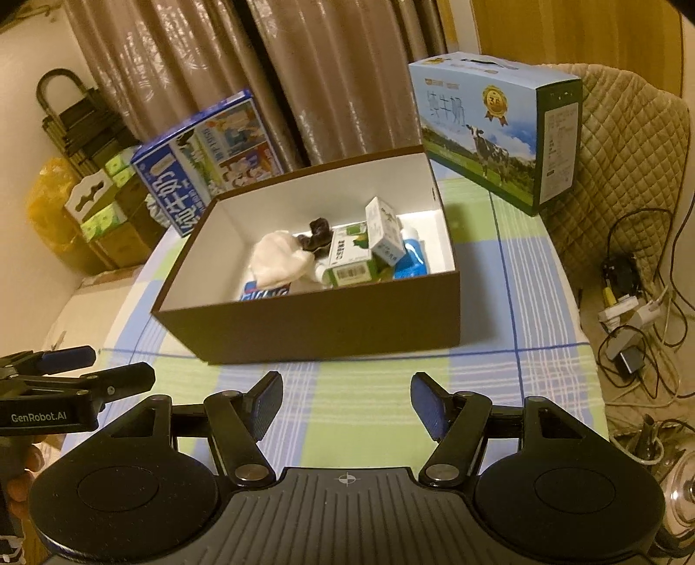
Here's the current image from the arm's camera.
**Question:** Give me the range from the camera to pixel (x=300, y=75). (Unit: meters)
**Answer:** 1.218 meters

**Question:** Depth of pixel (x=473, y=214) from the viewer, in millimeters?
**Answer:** 460 millimeters

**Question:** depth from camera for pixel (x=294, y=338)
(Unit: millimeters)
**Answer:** 343 millimeters

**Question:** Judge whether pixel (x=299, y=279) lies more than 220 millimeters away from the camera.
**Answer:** Yes

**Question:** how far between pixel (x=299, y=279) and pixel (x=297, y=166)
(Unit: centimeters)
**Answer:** 132.8 centimeters

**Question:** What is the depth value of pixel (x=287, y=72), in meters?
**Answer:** 1.192 meters

